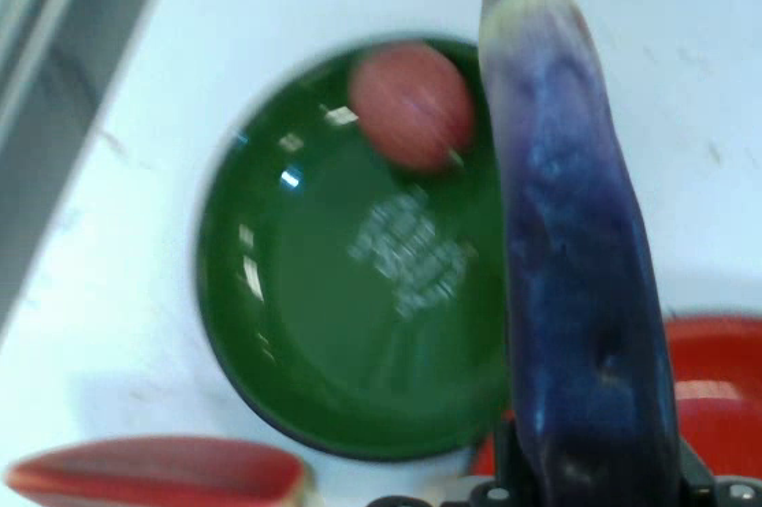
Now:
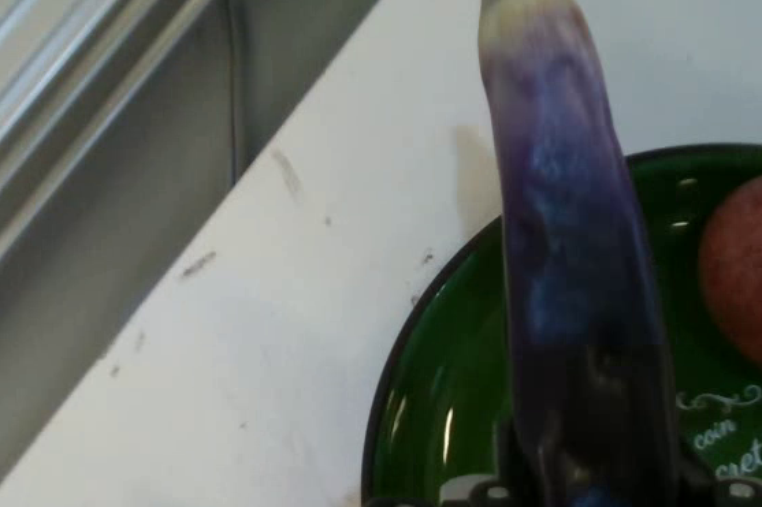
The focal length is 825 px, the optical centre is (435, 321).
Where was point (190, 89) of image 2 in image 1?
[49, 124]
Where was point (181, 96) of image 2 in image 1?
[43, 130]
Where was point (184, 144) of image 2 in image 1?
[55, 167]
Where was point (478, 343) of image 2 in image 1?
[254, 210]
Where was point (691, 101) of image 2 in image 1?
[358, 34]
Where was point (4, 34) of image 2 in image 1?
out of view
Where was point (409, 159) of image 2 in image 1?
[193, 114]
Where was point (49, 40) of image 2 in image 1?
out of view
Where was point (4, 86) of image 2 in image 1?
out of view
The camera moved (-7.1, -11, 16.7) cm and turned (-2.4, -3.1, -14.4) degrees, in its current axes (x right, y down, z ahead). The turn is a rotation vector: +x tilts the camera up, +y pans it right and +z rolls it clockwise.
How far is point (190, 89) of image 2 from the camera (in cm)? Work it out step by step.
Same point in image 1: (49, 124)
Lens distortion: small
Corrected for the turn = (49, 124) rotated by (2.4, 3.1, 14.4) degrees = (161, 8)
Shift in y = 8 - 89 = -81 px
Pixels from centre = 8 - 321 = -313 px
Depth = (focal length * move down - pixels from centre * move ahead) / shift = (825 * (-11) - (-313) * 16.7) / (-81) = (-9075 - (-5227.1)) / (-81) = -3847.9 / (-81) = 47.5 cm
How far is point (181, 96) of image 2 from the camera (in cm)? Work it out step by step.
Same point in image 1: (43, 130)
Lens distortion: small
Corrected for the turn = (43, 130) rotated by (2.4, 3.1, 14.4) degrees = (154, 13)
Shift in y = 13 - 96 = -83 px
Pixels from centre = 13 - 321 = -308 px
Depth = (focal length * move down - pixels from centre * move ahead) / shift = (825 * (-11) - (-308) * 16.7) / (-83) = (-9075 - (-5143.6)) / (-83) = -3931.4 / (-83) = 47.4 cm
